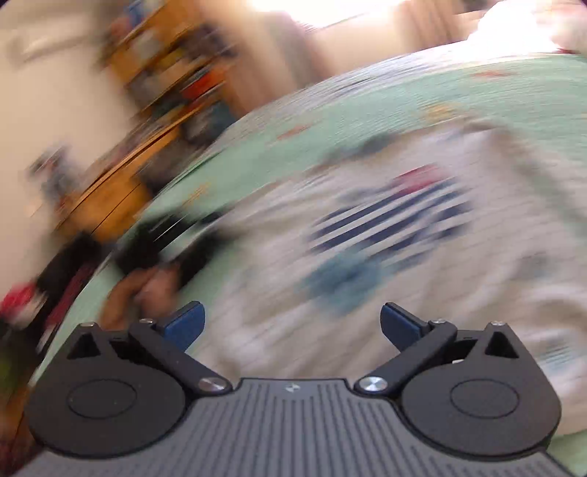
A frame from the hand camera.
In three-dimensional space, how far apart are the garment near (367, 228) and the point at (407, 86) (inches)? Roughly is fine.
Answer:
23 inches
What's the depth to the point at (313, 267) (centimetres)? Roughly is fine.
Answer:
26 centimetres
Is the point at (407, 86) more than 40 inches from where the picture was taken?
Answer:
nope
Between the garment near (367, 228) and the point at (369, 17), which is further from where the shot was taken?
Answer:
the point at (369, 17)
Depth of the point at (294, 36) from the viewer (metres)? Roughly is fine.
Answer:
1.80 metres
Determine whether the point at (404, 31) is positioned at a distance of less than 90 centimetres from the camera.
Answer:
nope
